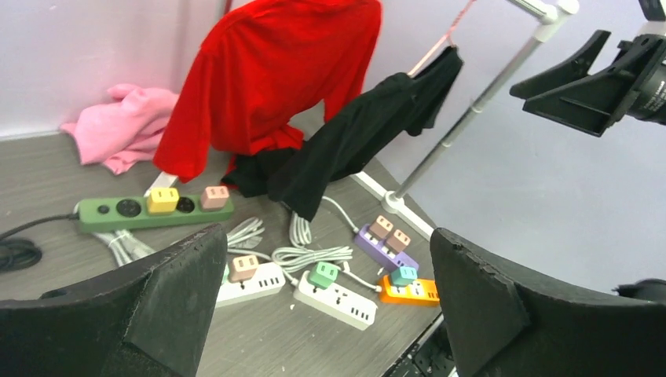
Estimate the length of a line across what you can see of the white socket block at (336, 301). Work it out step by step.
True size ~ 15.9 cm
Edges: (299, 283), (374, 319)
Apparent size = sqrt((374 - 299)**2 + (319 - 283)**2) = 83 px
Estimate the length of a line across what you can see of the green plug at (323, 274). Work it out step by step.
True size ~ 5.1 cm
Edges: (315, 286), (332, 264)
Apparent size = sqrt((332 - 315)**2 + (286 - 264)**2) = 28 px
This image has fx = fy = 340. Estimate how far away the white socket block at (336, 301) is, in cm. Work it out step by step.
Depth = focal length * true size / apparent size = 340 * 15.9 / 83 = 65.1 cm
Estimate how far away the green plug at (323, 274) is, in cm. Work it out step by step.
Depth = focal length * true size / apparent size = 340 * 5.1 / 28 = 61.9 cm
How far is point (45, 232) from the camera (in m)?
0.519
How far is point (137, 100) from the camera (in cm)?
63.1
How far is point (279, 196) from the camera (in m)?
0.533
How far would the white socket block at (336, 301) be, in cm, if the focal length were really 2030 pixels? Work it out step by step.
Depth = focal length * true size / apparent size = 2030 * 15.9 / 83 = 388.9 cm
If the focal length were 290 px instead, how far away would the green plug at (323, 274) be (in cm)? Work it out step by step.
Depth = focal length * true size / apparent size = 290 * 5.1 / 28 = 52.8 cm
